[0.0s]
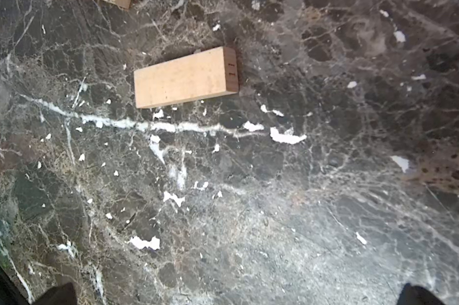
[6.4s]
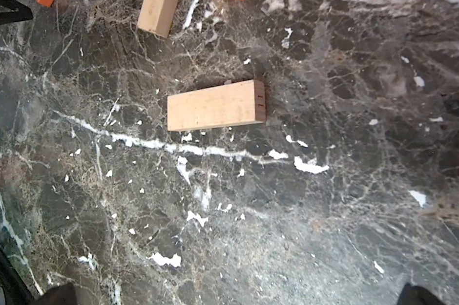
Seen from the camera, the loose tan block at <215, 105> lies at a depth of 0.221 m.
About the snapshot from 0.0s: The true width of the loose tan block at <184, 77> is 0.026 m.
